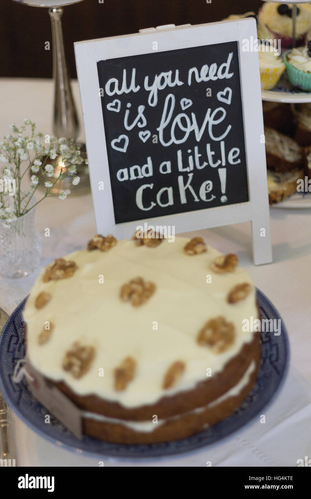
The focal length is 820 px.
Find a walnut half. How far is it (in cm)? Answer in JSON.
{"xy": [217, 335], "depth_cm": 71.6}
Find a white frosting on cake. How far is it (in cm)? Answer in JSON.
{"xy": [137, 323], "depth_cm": 73.0}
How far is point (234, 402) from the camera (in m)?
0.739
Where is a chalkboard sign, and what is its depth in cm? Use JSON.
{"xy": [176, 130], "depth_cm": 93.0}
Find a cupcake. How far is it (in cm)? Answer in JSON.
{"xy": [269, 66], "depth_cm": 100.1}
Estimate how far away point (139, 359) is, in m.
0.710
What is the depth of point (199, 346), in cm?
71.5
